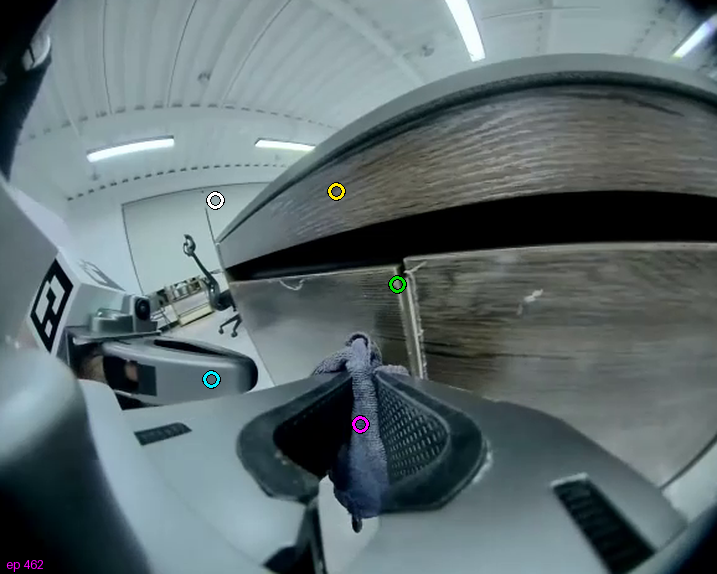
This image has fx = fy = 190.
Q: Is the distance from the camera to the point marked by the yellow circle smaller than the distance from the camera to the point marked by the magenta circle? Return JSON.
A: {"result": false}
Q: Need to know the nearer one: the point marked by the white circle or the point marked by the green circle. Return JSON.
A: {"result": "point marked by the green circle"}
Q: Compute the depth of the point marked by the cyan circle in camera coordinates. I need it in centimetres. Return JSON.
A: {"result_cm": 9.7}
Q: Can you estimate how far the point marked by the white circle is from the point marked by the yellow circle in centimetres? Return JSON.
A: {"result_cm": 466.7}
